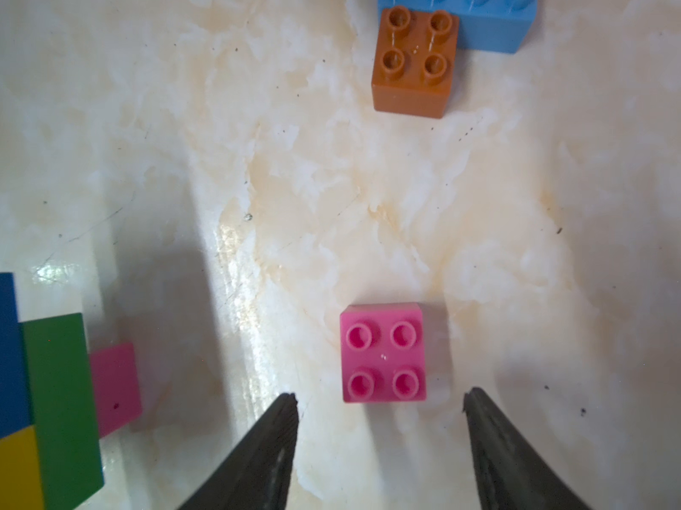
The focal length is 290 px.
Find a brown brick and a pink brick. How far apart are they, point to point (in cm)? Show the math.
Brown brick: pixel (416, 62), depth ≈ 11.6 cm
Pink brick: pixel (383, 353), depth ≈ 10.9 cm
Offset in the image plane ≈ 10.9 cm
Depth offset = 11.6 − 10.9 = 0.7 cm
Distance = √(offset in the image plane² + depth offset²) = √(10.9² + 0.7²) = 10.9 cm
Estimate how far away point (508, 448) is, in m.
0.07
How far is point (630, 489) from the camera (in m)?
0.12
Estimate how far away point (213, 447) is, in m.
0.13
